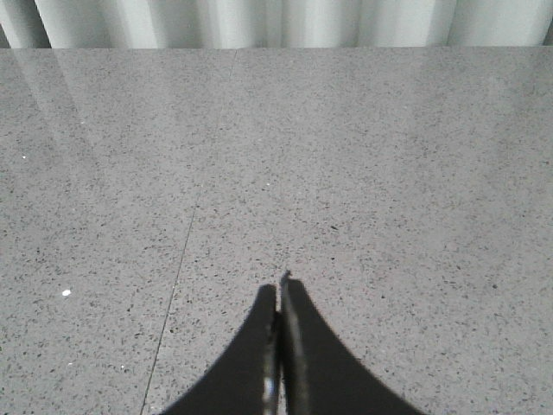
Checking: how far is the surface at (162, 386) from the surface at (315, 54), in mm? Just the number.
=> 484
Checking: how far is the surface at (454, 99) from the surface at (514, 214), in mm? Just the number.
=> 193
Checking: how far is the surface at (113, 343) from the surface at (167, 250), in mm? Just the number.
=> 83
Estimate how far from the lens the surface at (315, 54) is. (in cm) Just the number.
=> 60.6
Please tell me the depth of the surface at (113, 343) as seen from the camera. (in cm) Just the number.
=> 28.7
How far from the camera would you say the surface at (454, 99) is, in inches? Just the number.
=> 20.1
